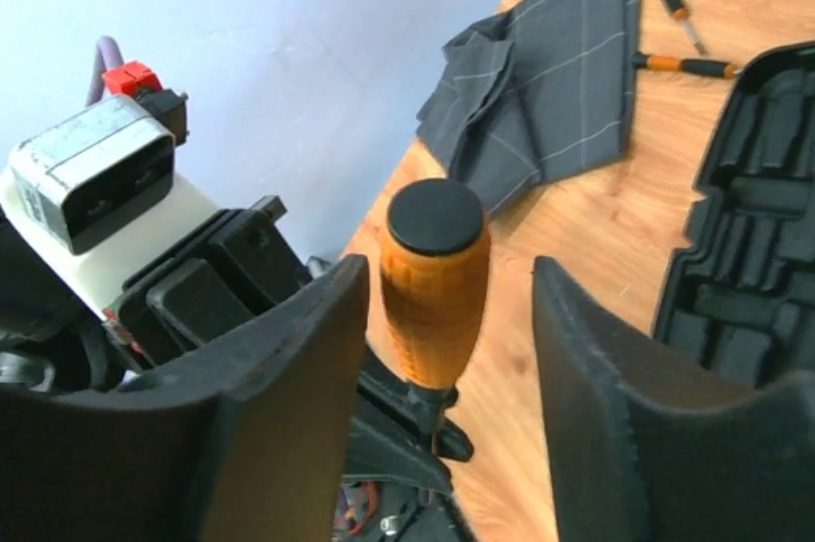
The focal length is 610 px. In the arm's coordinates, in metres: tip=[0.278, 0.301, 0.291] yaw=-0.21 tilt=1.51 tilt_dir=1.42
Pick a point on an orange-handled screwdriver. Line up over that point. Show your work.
Orange-handled screwdriver: pixel (437, 238)
Where the gripper would land: (449, 271)
Offset right in the picture ≈ 0.014 m
Offset up in the picture ≈ -0.005 m (measured parallel to the ground, though from here the point appears above the landing spot)
Picture right, in the arm's axes = (cos(yaw), sin(yaw)) = (cos(-0.21), sin(-0.21)) = (0.978, -0.208)
Picture up, in the arm's axes = (-sin(yaw), cos(yaw)) = (0.208, 0.978)
Move = offset right · picture right + offset up · picture up = 0.014 · (0.978, -0.208) + (-0.005) · (0.208, 0.978) = (0.013, -0.008) m
Target = tip + move = (0.278, 0.301) + (0.013, -0.008) = (0.291, 0.293) m
Distance to move = √(0.013² + (-0.008)²) = 0.015 m
Lined up to begin with (within 0.02 m)? 0.015 < 0.02, so yes
